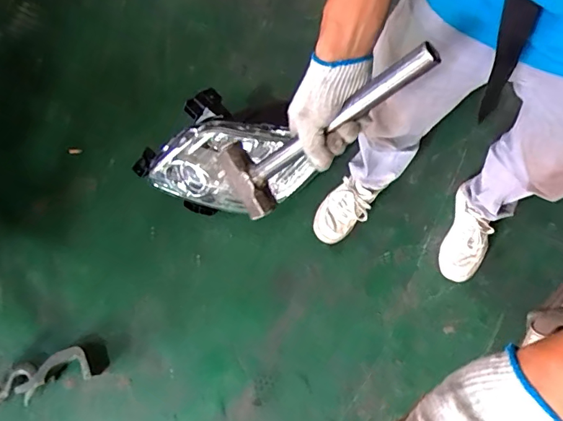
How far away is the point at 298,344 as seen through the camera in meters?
1.209

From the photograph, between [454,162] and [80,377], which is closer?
[80,377]

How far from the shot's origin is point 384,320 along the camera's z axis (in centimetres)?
117.1

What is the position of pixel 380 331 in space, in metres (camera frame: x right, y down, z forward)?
(0.249, 0.305, 1.168)

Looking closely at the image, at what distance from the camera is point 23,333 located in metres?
1.160

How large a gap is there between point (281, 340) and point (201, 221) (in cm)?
39.0

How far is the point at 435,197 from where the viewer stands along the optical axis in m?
1.280

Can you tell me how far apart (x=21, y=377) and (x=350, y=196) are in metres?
0.911

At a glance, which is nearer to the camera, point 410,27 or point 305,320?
point 410,27

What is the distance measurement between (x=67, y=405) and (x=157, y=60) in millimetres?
943

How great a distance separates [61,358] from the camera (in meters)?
1.112

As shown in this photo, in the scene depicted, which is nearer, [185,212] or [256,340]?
[256,340]

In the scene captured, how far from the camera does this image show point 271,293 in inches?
48.89

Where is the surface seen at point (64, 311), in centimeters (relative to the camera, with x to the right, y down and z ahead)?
(-55.6, 25.9, 118.6)

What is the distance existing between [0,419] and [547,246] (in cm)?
141.6

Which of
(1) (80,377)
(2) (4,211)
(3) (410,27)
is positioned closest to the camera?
(3) (410,27)

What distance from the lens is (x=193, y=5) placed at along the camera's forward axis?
141.8 cm

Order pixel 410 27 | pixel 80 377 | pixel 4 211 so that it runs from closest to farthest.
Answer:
1. pixel 410 27
2. pixel 80 377
3. pixel 4 211

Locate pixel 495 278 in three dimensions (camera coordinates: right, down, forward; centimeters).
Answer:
(55.3, 17.6, 120.0)

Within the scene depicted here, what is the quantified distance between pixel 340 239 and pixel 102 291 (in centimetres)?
63.7

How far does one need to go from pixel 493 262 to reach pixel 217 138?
2.579ft

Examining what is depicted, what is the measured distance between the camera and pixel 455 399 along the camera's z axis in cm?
32.9

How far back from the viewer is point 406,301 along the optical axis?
119.4 cm
